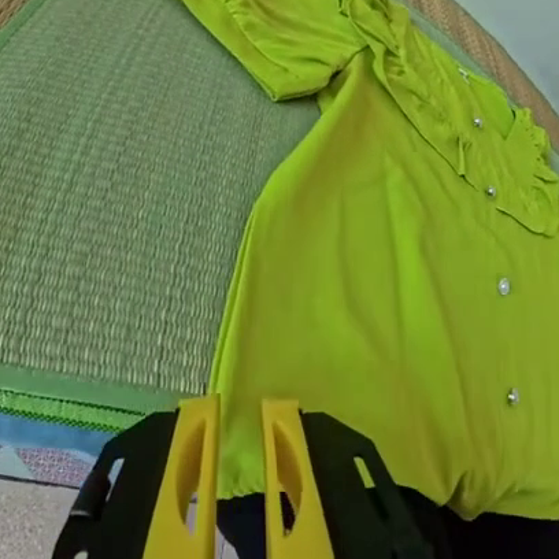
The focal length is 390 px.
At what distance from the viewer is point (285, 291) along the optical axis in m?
0.26

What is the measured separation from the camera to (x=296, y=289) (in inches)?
10.53

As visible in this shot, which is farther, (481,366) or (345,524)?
(481,366)

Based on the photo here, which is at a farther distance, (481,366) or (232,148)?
(481,366)

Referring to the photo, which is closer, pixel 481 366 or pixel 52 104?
pixel 52 104

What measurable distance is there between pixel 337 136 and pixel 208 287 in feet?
0.64

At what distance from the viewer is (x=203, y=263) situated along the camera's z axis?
0.768 ft

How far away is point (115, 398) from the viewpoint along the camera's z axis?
0.588 ft

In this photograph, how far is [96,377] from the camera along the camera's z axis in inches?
7.01

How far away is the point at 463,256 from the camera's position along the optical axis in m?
0.40

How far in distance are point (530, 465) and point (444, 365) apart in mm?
202

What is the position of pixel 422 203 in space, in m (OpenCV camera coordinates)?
(0.143, -0.083, 0.388)

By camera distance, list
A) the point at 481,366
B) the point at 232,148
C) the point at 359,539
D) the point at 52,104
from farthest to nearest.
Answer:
the point at 481,366, the point at 232,148, the point at 52,104, the point at 359,539

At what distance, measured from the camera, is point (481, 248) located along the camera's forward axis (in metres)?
0.42

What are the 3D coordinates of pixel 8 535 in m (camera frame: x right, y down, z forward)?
(-0.496, 0.424, 0.472)

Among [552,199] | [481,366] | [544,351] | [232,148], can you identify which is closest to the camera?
[232,148]

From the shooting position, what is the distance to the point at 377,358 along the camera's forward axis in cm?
28.4

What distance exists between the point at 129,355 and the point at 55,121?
0.528 feet

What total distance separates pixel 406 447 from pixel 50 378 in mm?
243

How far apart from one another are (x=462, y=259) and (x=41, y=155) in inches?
14.93

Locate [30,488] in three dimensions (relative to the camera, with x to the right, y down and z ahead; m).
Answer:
(-0.453, 0.346, 0.525)

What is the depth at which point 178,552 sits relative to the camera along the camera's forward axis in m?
0.06

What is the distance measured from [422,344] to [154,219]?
0.755 feet
